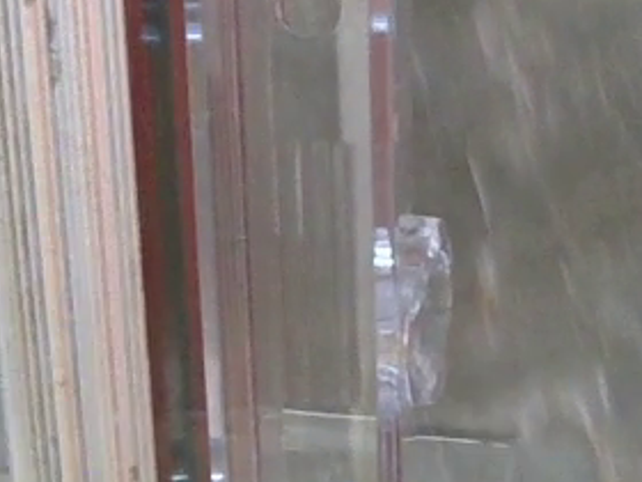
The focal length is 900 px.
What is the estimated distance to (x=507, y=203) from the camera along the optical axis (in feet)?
0.546

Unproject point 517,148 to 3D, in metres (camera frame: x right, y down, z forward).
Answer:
(0.037, -0.017, 0.164)

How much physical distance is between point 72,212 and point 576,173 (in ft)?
0.315

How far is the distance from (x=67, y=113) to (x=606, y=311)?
108mm

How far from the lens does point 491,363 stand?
0.570ft

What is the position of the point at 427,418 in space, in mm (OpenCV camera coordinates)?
(22, 36, 180)

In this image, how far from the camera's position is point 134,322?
0.341 feet

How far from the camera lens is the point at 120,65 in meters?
0.098

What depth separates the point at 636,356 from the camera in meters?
0.165

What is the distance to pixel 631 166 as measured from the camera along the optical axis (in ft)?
0.518

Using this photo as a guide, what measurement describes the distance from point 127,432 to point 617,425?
10.2cm

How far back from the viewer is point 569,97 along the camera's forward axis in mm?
159

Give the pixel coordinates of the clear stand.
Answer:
(315,145)

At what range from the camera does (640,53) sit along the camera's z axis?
0.504ft
